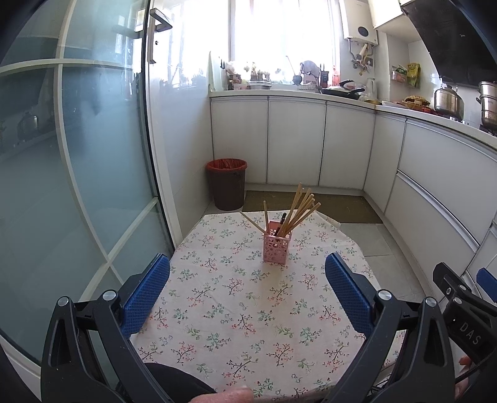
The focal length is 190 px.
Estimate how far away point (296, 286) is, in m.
0.461
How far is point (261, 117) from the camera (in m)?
1.218
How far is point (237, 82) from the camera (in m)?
1.552
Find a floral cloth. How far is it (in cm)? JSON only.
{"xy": [232, 318], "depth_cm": 38.2}
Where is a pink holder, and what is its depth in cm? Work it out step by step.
Position in the image: (275, 245)
Edges: (263, 239), (288, 245)
Apparent size = √((288 - 263)² + (245 - 239)²) = 26 px
Physical size ≈ 6.9 cm
Depth = focal length · physical size / apparent size = 190 · 6.9 / 26 = 50.4 cm
